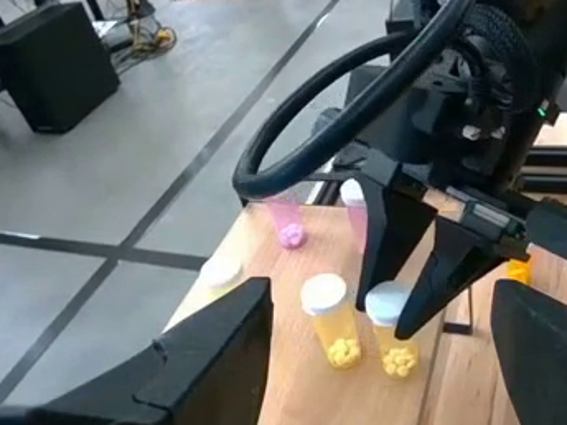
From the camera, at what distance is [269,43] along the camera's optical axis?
3.365 metres

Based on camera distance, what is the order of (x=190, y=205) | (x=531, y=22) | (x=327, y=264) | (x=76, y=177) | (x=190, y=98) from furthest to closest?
(x=190, y=98)
(x=76, y=177)
(x=190, y=205)
(x=327, y=264)
(x=531, y=22)

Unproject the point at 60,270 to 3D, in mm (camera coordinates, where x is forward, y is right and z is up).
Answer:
(2151, -849, -225)

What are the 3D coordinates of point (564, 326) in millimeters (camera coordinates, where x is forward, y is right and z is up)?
(78, 44, -18)

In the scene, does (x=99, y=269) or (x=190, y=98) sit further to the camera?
(x=190, y=98)

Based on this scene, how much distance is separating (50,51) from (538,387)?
327.8cm

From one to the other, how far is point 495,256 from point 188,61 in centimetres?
343.0

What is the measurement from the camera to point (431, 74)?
9.04 inches

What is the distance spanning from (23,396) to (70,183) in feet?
3.902

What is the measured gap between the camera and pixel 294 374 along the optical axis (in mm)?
334

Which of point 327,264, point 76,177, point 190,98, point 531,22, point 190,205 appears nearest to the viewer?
point 531,22

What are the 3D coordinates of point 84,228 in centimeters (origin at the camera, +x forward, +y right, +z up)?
(234.0, -82.3, -6.6)

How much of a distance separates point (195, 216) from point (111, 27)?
2.173 meters

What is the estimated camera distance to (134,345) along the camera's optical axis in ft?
5.747

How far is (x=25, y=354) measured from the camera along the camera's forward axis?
1.851 meters

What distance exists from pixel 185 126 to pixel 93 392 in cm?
282.9

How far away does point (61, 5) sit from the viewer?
311.6 centimetres

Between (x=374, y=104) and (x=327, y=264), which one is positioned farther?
(x=327, y=264)

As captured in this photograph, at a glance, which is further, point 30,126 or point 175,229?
point 30,126

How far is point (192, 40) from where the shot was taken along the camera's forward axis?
372.9 centimetres

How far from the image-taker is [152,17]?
3990mm

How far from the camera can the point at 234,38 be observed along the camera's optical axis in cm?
357.3

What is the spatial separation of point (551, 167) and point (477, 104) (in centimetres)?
46.7
